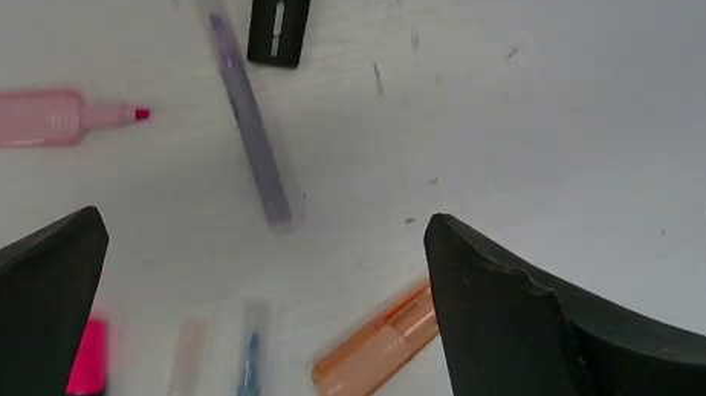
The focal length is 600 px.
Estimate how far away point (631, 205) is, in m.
0.29
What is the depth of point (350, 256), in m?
0.29
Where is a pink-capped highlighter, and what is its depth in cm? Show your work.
Pixel: (35, 118)
Opposite edges: (25, 90), (29, 145)
Size in the image = √((29 - 25)² + (145 - 90)²) = 55 px
Physical size ≈ 2.6 cm
Distance = focal length · physical size / size in the image = 600 · 2.6 / 55 = 28.4 cm
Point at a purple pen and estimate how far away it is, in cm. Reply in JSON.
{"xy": [216, 19], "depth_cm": 28.1}
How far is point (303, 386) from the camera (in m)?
0.30
